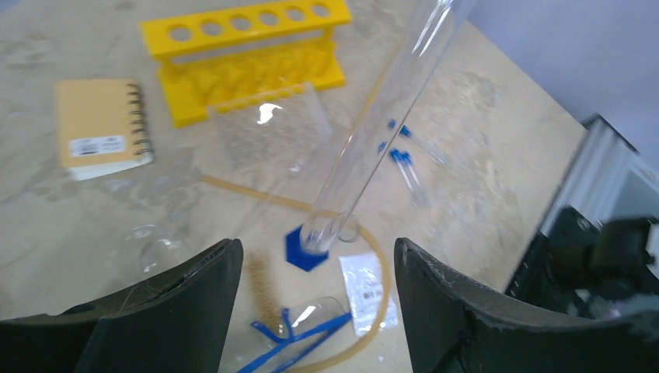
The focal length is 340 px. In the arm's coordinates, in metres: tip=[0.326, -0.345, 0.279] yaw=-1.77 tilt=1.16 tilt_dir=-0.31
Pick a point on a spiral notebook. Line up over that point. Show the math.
Spiral notebook: pixel (103, 136)
Spot straight below the gripper: (272, 277)
Gap right in the picture ≈ -0.196 m
Gap up in the picture ≈ 0.146 m
Picture right, in the arm's axes = (cos(yaw), sin(yaw)) = (cos(-1.77), sin(-1.77)) = (-0.198, -0.980)
Picture up, in the arm's axes = (-sin(yaw), cos(yaw)) = (0.980, -0.198)
Move = gap right × picture right + gap up × picture up = -0.196 × (-0.198, -0.980) + 0.146 × (0.980, -0.198) = (0.182, 0.163) m
Goal = tip + move = (0.326, -0.345) + (0.182, 0.163) = (0.508, -0.182) m
Distance to move = √(0.182² + 0.163²) = 0.244 m
Lined up to begin with (within 0.02 m)? 0.244 ≥ 0.02, so no
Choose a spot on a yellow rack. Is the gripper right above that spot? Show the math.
Yellow rack: pixel (243, 57)
Spot straight below the gripper: (272, 277)
Gap right in the picture ≈ -0.054 m
Gap up in the picture ≈ 0.253 m
Picture right, in the arm's axes = (cos(yaw), sin(yaw)) = (cos(-1.77), sin(-1.77)) = (-0.198, -0.980)
Picture up, in the arm's axes = (-sin(yaw), cos(yaw)) = (0.980, -0.198)
Move = gap right × picture right + gap up × picture up = -0.054 × (-0.198, -0.980) + 0.253 × (0.980, -0.198) = (0.259, 0.003) m
Goal = tip + move = (0.326, -0.345) + (0.259, 0.003) = (0.585, -0.342) m
Distance to move = √(0.259² + 0.003²) = 0.259 m
Lined up (within 0.02 m)? 0.259 ≥ 0.02, so no
